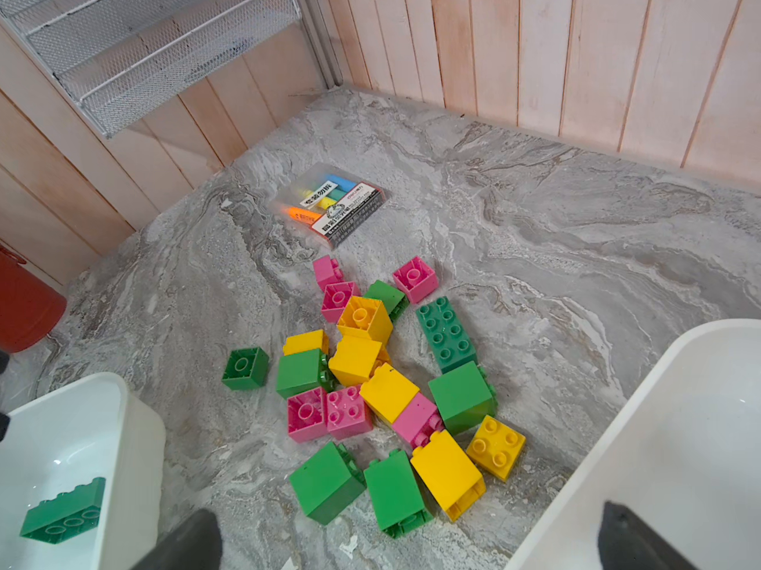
- Suppose a tracker confused the two and placed the bright green square brick at pixel [464, 397] at the pink brick at pixel [348, 414]'s location. In the image, is its error toward the right or left?
(A) left
(B) right
- (A) left
- Sweeping your gaze from the left side of the picture, which of the pink brick at pixel [348, 414] or the bright green square brick at pixel [464, 397] would you notice later?
(A) the bright green square brick
(B) the pink brick
- (A) the bright green square brick
